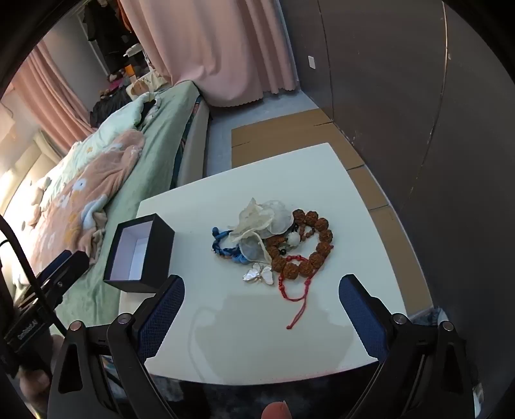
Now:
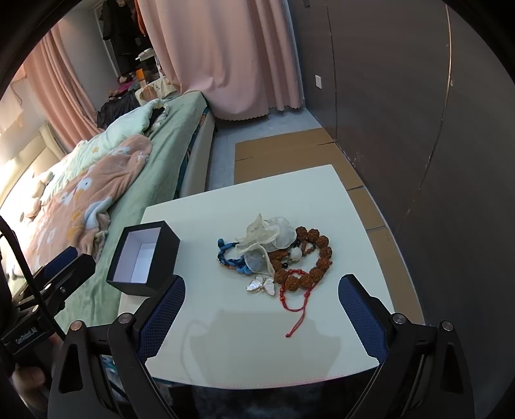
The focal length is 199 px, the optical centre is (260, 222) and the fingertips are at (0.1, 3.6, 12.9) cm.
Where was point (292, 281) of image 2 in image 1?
[290, 269]
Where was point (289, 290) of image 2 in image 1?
[288, 278]
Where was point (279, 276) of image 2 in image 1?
[276, 264]
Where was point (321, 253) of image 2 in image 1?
[321, 236]
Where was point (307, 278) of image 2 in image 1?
[306, 264]
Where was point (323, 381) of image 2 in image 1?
[332, 373]
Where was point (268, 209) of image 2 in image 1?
[263, 192]
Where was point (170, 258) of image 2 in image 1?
[165, 251]
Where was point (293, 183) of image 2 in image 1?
[289, 165]
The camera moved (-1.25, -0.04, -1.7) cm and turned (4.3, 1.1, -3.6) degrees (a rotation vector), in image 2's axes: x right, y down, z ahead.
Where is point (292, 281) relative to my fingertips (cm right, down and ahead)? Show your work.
Same point in image 1: (290, 269)
Lens distortion: small
Without the rotation = (290, 269) rotated by (-4.3, -1.1, 3.6) degrees = (283, 287)
Disparity in x = 283 - 292 = -9 px, too small to triangulate
Estimated depth: about 23.5 cm
Right of the camera: about 3.9 cm
Down from the camera: about 7.4 cm
Offset = (right, down, depth) - fingertips = (3.9, 7.4, 23.5) - (0.1, 3.6, 12.9) = (3.8, 3.8, 10.6) cm
Is that point where the fingertips would close? no
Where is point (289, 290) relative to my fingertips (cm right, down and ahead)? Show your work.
Same point in image 1: (288, 278)
Lens distortion: small
Without the rotation = (288, 278) rotated by (-4.3, -1.1, 3.6) degrees = (281, 296)
Disparity in x = 281 - 289 = -8 px, too small to triangulate
Estimated depth: about 23.8 cm
Right of the camera: about 3.6 cm
Down from the camera: about 8.6 cm
Offset = (right, down, depth) - fingertips = (3.6, 8.6, 23.8) - (0.1, 3.6, 12.9) = (3.5, 5.0, 10.9) cm
Is that point where the fingertips would close? no
